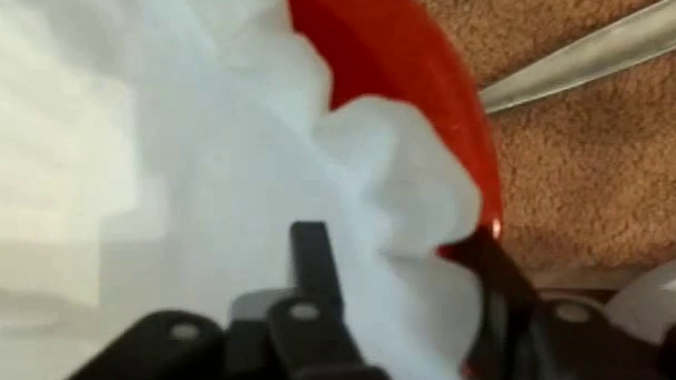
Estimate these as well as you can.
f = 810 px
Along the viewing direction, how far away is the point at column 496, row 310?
14 centimetres
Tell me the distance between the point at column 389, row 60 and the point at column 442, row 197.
4 centimetres
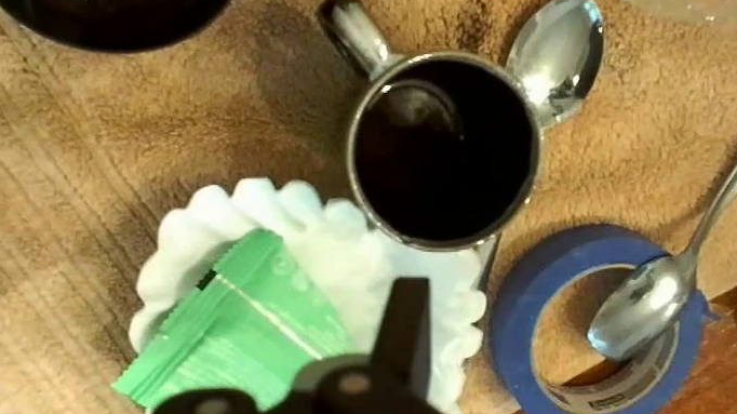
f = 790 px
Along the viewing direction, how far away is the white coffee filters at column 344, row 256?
37 centimetres
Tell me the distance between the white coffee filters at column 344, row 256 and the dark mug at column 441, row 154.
7 centimetres
